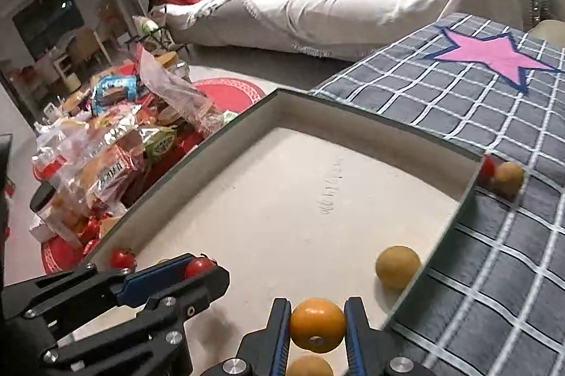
1. If the photo were flipped upside down, which of the yellow fruit near column 398, row 263 or the small round orange-yellow fruit near column 316, row 321 would end up nearer the top edge?
a) the yellow fruit
b) the small round orange-yellow fruit
b
2. If the picture were reflected across its vertical centre line, is the yellow fruit near column 398, row 263 then to the left or right of the tomato near column 199, row 265?
a) left
b) right
a
3. To slide the tomato near column 199, row 265 away from the yellow fruit near column 398, row 263, which way do I push it, right or left, from the camera's view?
a) right
b) left
b
4. In a depth map from this camera where larger values mean farther, would the small round orange-yellow fruit near column 316, row 321 have a larger value than the yellow fruit near column 398, row 263?
a) no
b) yes
a
5. If a scanner read this picture from top to bottom, which of the small round orange-yellow fruit near column 316, row 321 or the yellow fruit near column 398, row 263 would get scanned last?
a) the yellow fruit
b) the small round orange-yellow fruit
b
6. If a depth map placed the yellow fruit near column 398, row 263 at the distance where the small round orange-yellow fruit near column 316, row 321 really is, would the mapped distance for the yellow fruit near column 398, row 263 be too high or too low?
a) too high
b) too low
b
